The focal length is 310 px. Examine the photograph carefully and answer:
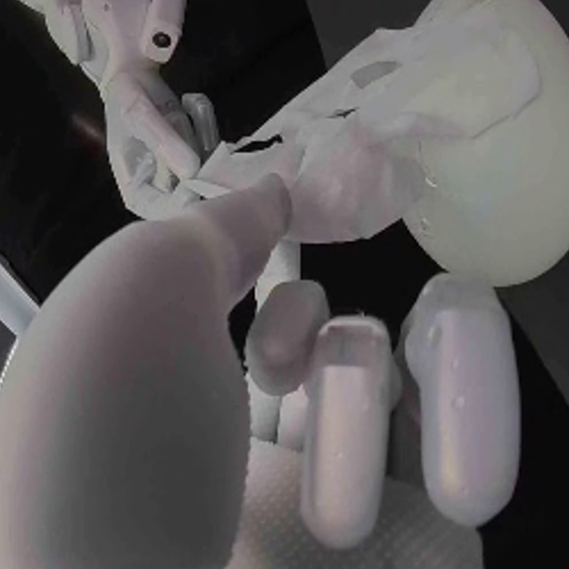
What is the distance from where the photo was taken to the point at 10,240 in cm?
100.9

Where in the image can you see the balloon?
(526, 180)

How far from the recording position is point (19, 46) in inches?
25.99

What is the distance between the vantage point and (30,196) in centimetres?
94.9

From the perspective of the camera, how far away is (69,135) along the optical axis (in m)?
0.888

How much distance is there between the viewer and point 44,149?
2.871 ft

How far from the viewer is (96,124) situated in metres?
0.902

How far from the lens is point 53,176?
0.943 metres

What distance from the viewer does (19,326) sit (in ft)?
3.428

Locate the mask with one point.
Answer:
(390, 112)

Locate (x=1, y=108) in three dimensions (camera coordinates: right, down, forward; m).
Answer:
(-0.979, -0.536, 0.733)
